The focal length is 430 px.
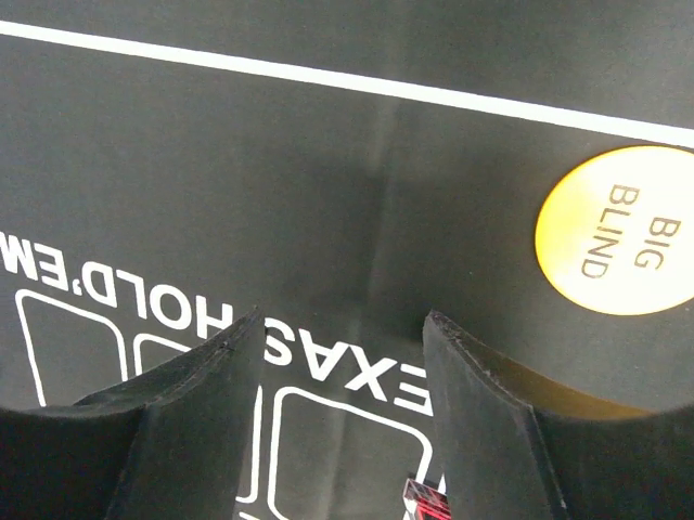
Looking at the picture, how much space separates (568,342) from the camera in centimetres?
13.8

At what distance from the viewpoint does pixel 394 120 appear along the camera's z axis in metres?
0.13

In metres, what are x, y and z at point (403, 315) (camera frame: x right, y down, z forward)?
(0.020, 0.019, 0.154)

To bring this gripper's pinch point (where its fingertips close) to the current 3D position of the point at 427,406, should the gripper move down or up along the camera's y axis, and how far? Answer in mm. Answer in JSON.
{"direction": "down", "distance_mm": 36}

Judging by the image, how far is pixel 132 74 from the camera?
15.2 centimetres

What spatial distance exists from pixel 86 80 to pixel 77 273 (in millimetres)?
92

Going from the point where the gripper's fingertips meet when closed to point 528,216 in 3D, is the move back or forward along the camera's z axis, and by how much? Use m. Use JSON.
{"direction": "back", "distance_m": 0.022}

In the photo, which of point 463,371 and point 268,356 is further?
point 268,356

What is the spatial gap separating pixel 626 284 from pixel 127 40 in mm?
182

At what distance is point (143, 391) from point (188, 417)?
10mm

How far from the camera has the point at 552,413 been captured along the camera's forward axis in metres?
0.06

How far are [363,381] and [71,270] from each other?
15.1 centimetres

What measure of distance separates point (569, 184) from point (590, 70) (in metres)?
0.03

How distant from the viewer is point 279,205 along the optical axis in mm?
153

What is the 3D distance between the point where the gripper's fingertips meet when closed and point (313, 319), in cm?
2.2

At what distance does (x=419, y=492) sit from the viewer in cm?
18.4

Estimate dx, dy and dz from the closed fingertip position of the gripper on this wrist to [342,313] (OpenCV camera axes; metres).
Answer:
(-0.001, -0.001, 0.013)

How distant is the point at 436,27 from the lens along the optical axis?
0.12 m

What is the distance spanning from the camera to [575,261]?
0.12 meters

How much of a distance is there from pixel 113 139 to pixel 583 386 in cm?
19.6

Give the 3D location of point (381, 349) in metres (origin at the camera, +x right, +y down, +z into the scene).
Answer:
(0.013, 0.032, 0.163)

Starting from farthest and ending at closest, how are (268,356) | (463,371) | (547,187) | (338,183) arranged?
(268,356)
(338,183)
(547,187)
(463,371)

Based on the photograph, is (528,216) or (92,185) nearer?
(528,216)

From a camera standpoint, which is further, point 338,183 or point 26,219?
point 26,219

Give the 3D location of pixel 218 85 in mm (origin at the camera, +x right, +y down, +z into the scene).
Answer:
(-44, -61, 143)

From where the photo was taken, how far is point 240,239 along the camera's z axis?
16.5 centimetres

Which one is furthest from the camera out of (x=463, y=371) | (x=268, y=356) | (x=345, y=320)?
(x=268, y=356)
